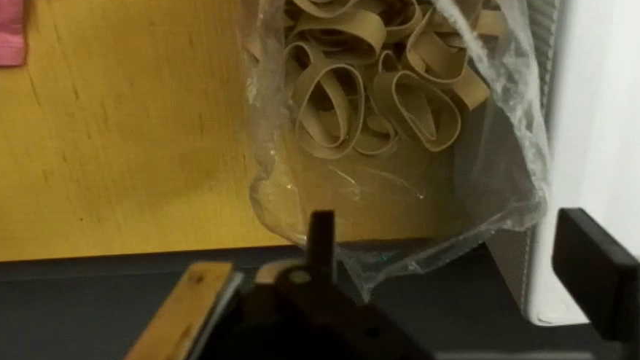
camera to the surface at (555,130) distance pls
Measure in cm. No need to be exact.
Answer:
Its depth is about 27 centimeters.
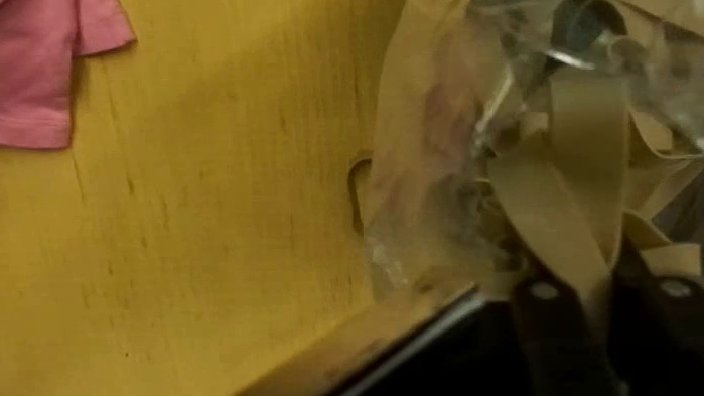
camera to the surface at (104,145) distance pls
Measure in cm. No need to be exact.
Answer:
Its depth is about 44 centimeters.
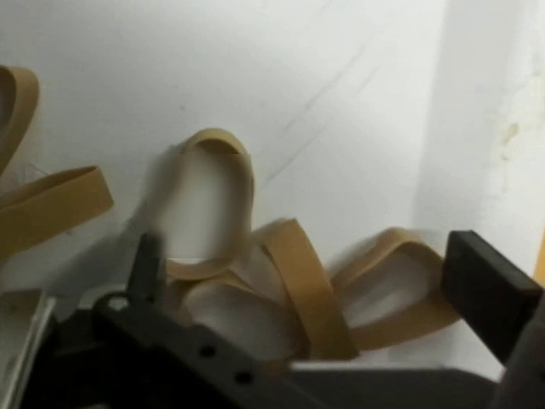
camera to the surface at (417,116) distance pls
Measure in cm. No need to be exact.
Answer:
Its depth is about 16 centimeters.
